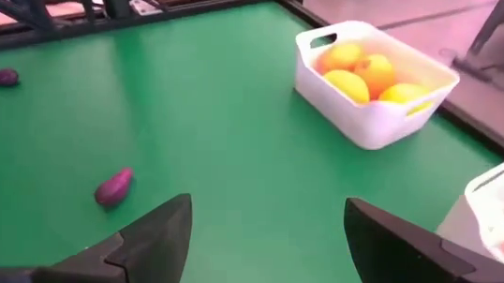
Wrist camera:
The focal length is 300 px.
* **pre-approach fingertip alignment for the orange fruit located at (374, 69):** 17.2 cm to the right, then 1.9 cm up
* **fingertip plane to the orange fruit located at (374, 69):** 34.3 cm
